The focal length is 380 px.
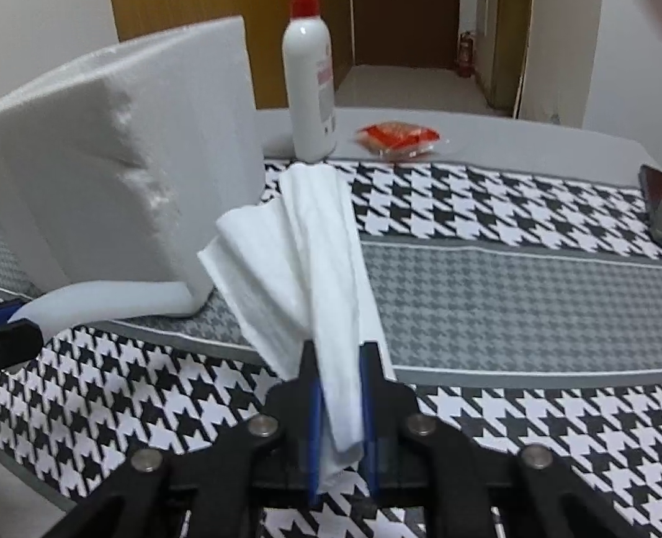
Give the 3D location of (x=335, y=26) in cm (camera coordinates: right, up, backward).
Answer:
(2.5, 192.7, -259.7)

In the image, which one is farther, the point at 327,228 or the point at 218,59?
the point at 218,59

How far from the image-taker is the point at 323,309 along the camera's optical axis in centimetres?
11.3

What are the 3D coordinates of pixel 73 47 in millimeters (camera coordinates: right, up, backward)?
(-1000, 834, -1023)

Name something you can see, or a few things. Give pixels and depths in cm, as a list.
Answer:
- red packet [397, 136]: 36.7 cm
- box [115, 166]: 16.1 cm
- tube [110, 297]: 15.4 cm
- folded white cloth [308, 259]: 12.7 cm

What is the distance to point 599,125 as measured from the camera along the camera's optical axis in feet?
3.354

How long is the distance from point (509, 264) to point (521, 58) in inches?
104.64

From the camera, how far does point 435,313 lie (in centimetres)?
22.9

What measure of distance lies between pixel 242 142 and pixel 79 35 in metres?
1.438

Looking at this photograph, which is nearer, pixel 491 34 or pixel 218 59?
pixel 218 59

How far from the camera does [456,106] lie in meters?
2.533

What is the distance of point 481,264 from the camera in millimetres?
256

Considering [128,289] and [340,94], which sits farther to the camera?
[340,94]

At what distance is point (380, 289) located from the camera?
0.812 ft

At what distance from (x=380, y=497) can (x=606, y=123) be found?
1451 mm

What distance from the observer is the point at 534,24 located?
1394mm

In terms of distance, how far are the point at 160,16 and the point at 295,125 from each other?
1.354 m

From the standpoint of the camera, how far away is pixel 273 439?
0.246 ft
